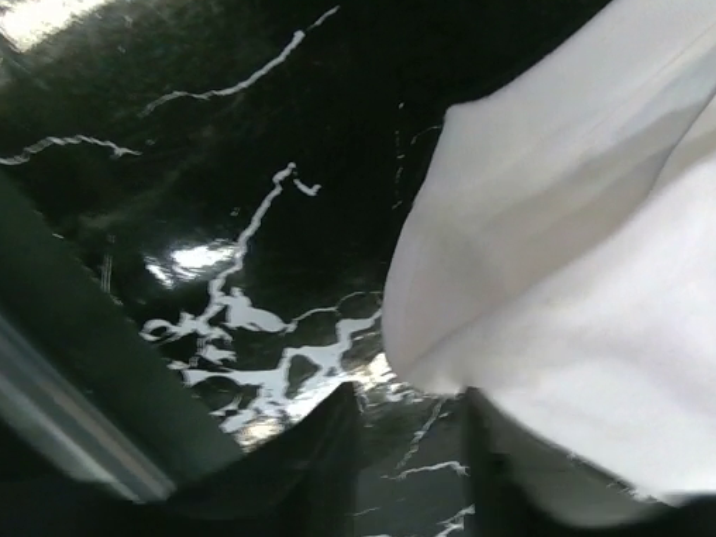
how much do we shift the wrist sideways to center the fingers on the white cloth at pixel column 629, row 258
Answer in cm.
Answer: 6.5 to the right
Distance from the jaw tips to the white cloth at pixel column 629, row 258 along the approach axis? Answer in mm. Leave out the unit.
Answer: 41
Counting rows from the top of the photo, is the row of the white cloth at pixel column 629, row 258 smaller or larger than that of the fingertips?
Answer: smaller
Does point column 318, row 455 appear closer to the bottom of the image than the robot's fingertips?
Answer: yes
